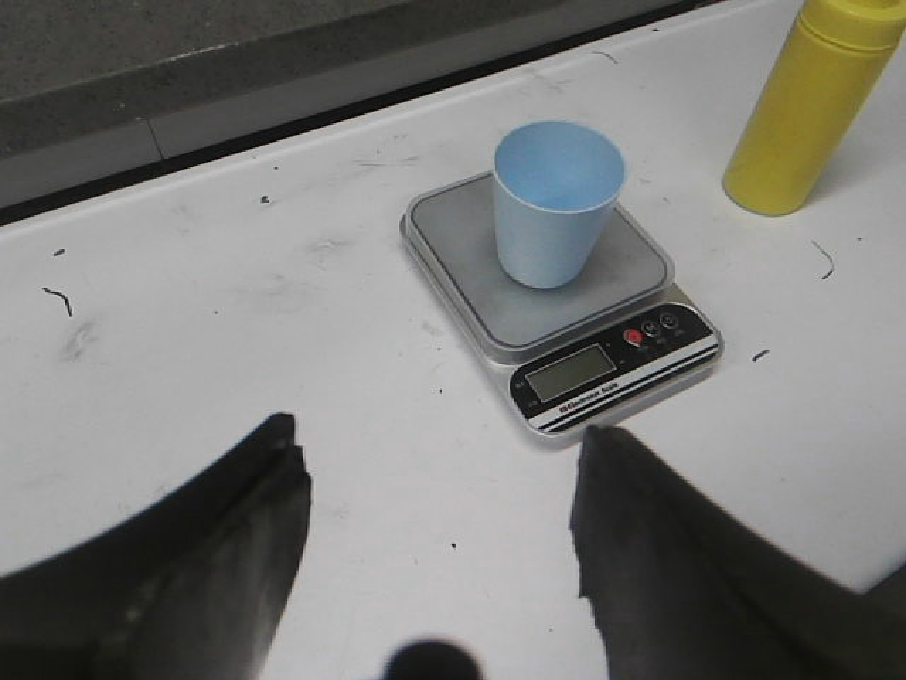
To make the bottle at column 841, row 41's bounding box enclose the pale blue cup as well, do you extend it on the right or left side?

left

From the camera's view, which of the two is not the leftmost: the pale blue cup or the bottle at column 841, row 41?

the bottle

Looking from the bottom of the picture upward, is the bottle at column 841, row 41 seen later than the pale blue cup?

yes

